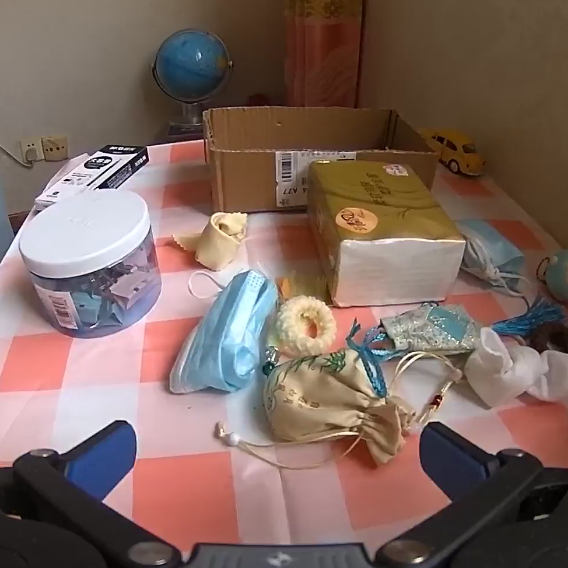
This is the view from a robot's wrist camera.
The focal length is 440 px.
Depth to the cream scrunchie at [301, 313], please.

12 inches

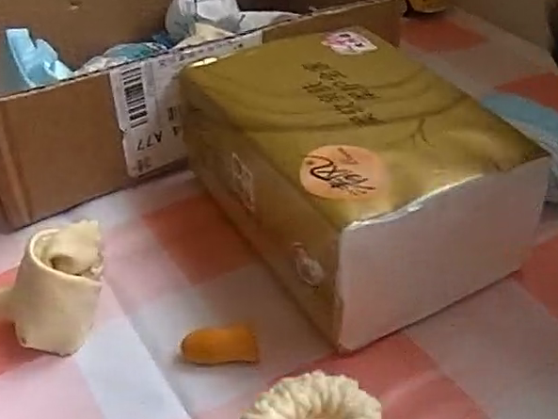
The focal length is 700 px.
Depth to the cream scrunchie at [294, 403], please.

6 inches

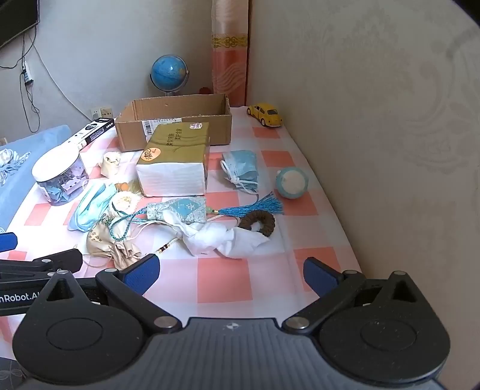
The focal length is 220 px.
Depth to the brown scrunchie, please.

11 inches

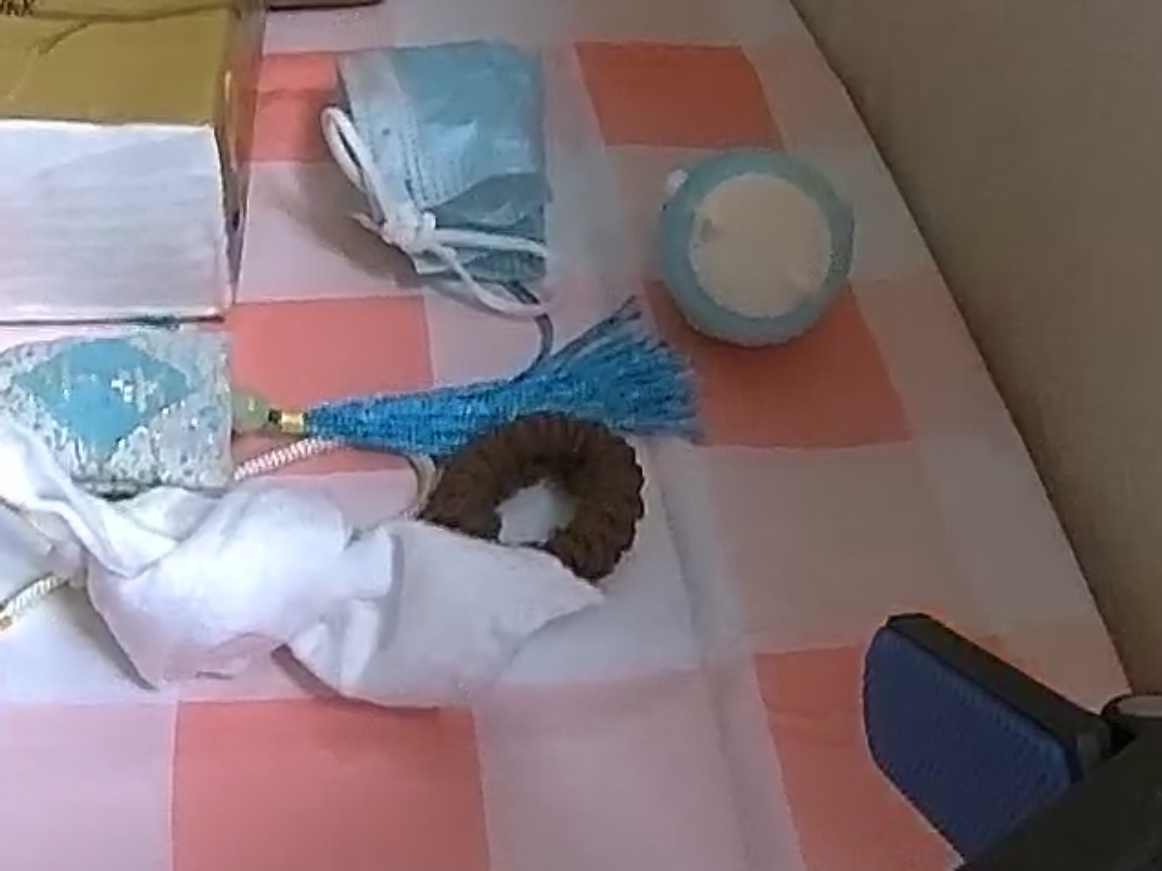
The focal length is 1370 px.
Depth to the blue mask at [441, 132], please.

13 inches

